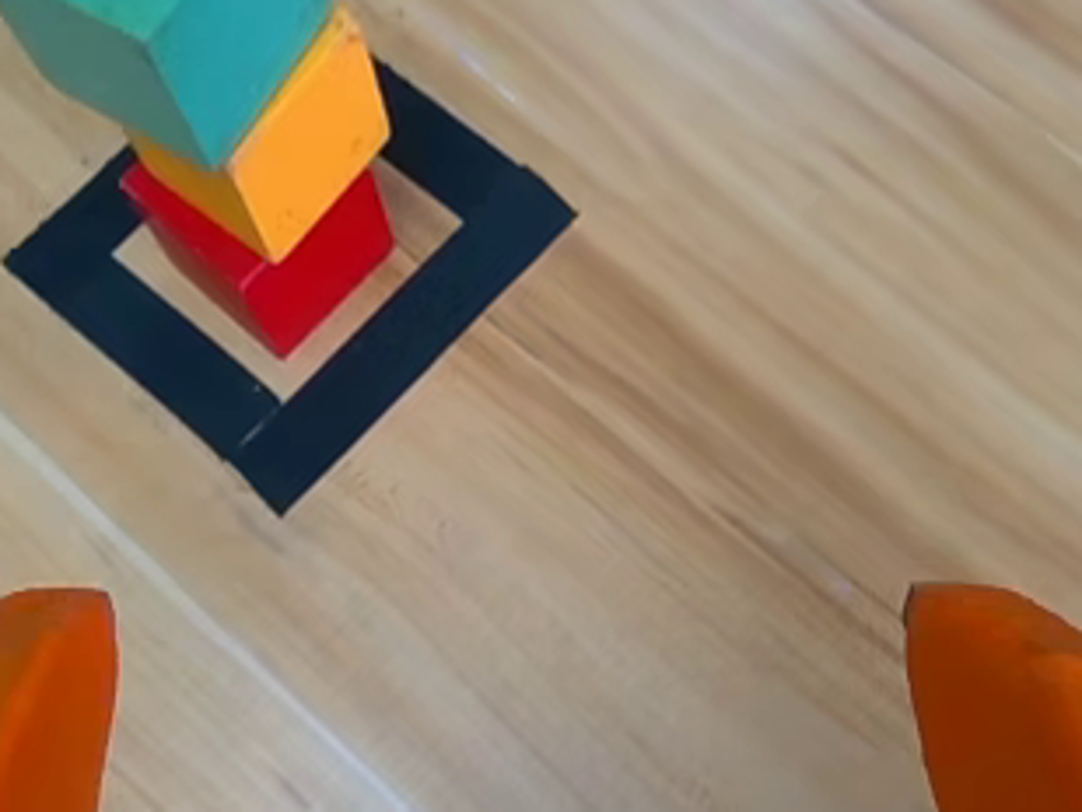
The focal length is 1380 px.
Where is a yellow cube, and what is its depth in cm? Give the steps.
Pixel: (323, 127)
Edges: (195, 202), (378, 92)
Apparent size = √((378 - 195)² + (202 - 92)²) = 214 px
Physical size ≈ 4.3 cm
Depth = focal length · physical size / apparent size = 1380 · 4.3 / 214 = 27.7 cm
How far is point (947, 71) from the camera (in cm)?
33.0
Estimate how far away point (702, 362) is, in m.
0.319
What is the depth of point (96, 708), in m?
0.130
